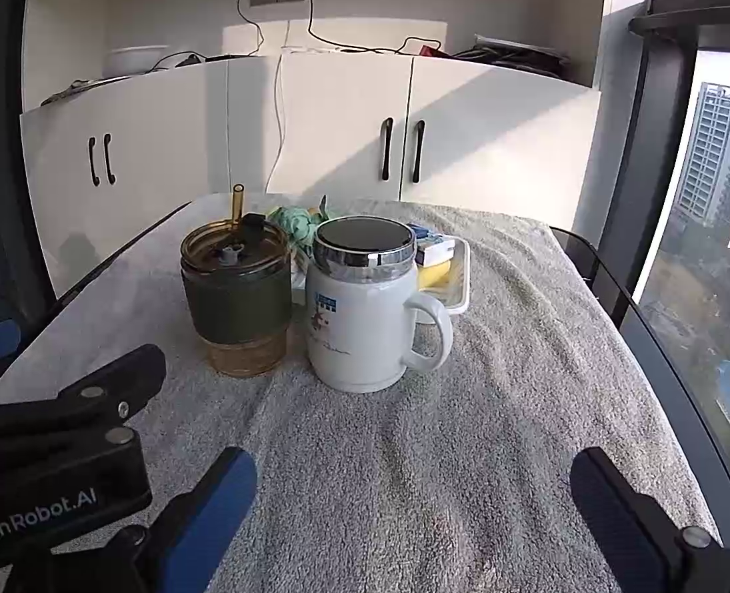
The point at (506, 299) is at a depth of 46 cm.
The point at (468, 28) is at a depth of 97 cm.
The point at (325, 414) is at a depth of 30 cm.
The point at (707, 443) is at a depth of 26 cm.
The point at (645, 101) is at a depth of 59 cm.
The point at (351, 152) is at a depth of 81 cm.
